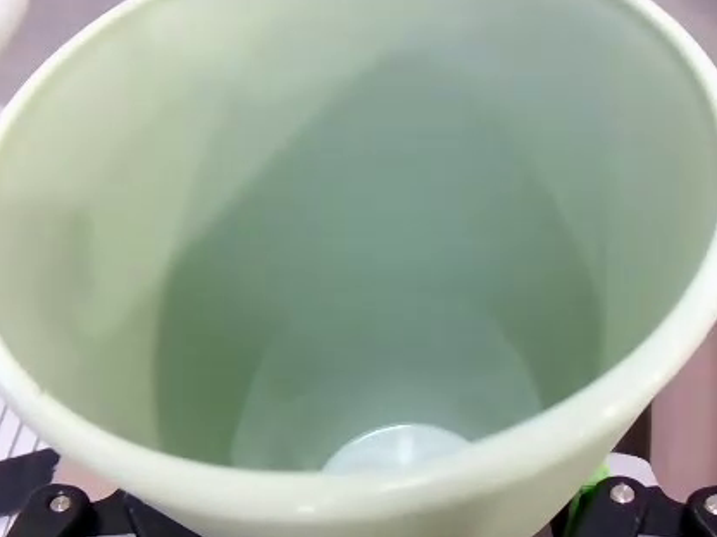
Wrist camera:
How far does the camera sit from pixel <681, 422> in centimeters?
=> Roughly 44.0 centimeters.
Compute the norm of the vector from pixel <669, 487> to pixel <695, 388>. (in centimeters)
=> About 9.0 centimeters apart.
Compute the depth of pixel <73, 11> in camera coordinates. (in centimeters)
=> Looks like 229.5 centimeters.
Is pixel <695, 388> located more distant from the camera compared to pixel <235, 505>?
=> Yes.
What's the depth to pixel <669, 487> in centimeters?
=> It's roughly 41.2 centimeters from the lens.
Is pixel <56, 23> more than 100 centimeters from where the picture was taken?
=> Yes.
